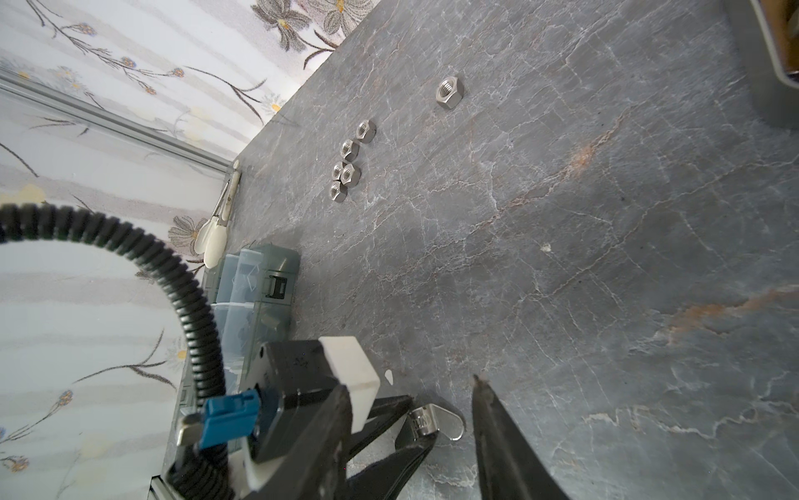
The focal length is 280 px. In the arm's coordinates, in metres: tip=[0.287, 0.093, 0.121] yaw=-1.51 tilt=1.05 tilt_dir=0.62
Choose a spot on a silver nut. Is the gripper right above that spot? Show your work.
Silver nut: pixel (351, 146)
Where the gripper would land: (531, 379)
Error right in the image ≈ -0.180 m
Error up in the image ≈ 0.243 m
Image right, in the arm's axes = (cos(yaw), sin(yaw)) = (cos(-1.51), sin(-1.51)) = (0.061, -0.998)
Image up, in the arm's axes = (-sin(yaw), cos(yaw)) = (0.998, 0.061)
Move = error right · image right + error up · image up = -0.180 · (0.061, -0.998) + 0.243 · (0.998, 0.061) = (0.232, 0.194) m
Target = tip + move = (0.287, 0.093) + (0.232, 0.194) = (0.519, 0.287) m
Distance to move = √(0.232² + 0.194²) = 0.302 m
Lined up (within 0.02 m)? 0.302 ≥ 0.02, so no
